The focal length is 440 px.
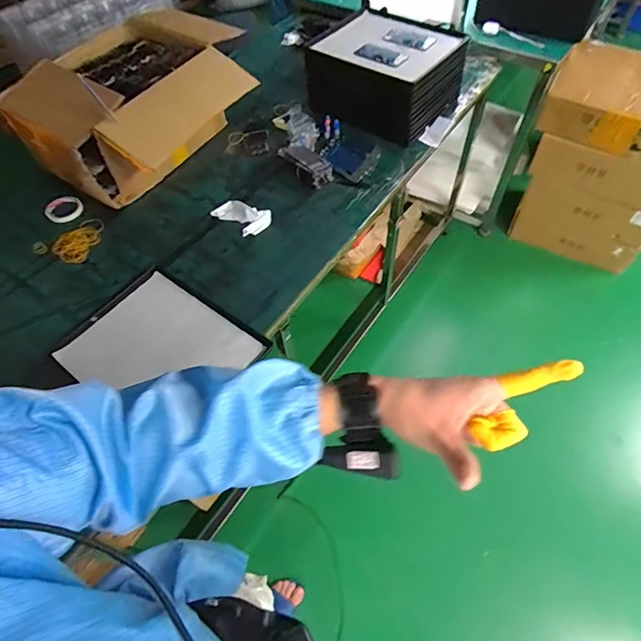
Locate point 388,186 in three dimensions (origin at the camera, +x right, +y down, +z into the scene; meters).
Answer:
(0.186, -0.364, 1.183)

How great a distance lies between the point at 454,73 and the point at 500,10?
1.691 feet

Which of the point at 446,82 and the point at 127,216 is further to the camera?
the point at 446,82

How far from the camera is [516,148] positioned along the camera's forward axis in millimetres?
1729

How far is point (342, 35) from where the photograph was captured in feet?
4.28

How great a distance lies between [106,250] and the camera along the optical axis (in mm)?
1077

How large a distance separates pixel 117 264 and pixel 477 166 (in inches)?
57.41

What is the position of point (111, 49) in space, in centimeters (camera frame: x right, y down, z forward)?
(-60.8, -78.8, 126.6)

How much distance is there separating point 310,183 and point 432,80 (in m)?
0.43

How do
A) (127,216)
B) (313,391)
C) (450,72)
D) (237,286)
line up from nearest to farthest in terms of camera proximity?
(313,391)
(237,286)
(127,216)
(450,72)

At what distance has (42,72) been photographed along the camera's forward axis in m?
1.04

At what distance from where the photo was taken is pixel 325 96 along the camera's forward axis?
4.378ft

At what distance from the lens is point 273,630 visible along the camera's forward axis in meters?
0.45

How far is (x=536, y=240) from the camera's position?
190.6 centimetres

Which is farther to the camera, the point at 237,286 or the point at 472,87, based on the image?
the point at 472,87

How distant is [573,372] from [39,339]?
1.02m

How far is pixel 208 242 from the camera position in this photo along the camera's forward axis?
3.589 feet

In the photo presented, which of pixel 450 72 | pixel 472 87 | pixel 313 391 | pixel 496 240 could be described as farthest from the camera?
pixel 496 240

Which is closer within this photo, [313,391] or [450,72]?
[313,391]

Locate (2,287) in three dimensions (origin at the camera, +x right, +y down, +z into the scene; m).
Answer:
(-0.758, -0.080, 1.039)

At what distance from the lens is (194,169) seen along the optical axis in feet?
4.23

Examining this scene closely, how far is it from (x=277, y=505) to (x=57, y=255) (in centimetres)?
104.4

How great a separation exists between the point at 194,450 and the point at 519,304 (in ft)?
6.15
